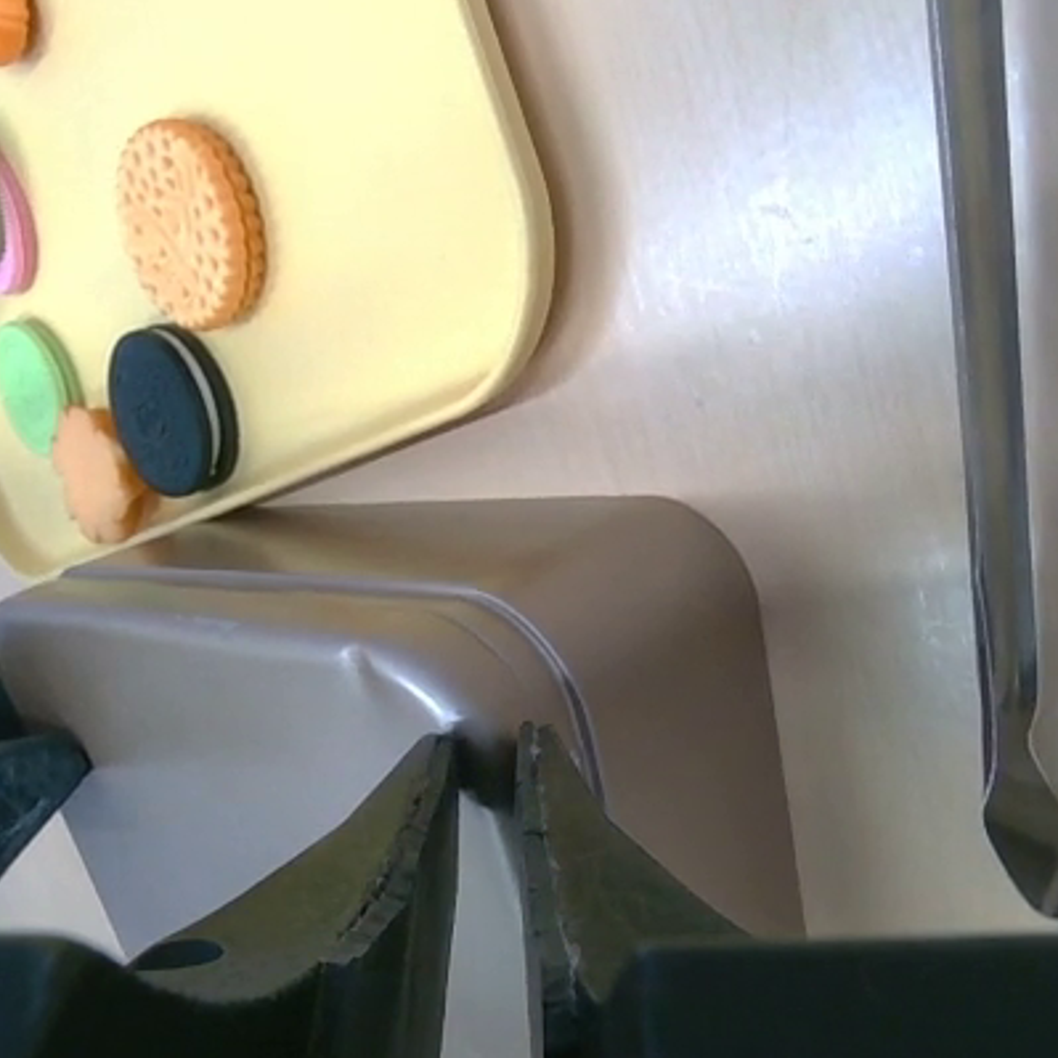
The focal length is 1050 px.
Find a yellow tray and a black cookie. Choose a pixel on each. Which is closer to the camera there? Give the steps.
Yellow tray: pixel (356, 88), depth ≈ 20.3 cm
Black cookie: pixel (168, 399), depth ≈ 27.1 cm
Comparison: 20.3 < 27.1
Answer: yellow tray
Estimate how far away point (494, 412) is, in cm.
21.1
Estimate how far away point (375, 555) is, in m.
0.191
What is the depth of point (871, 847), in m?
0.190
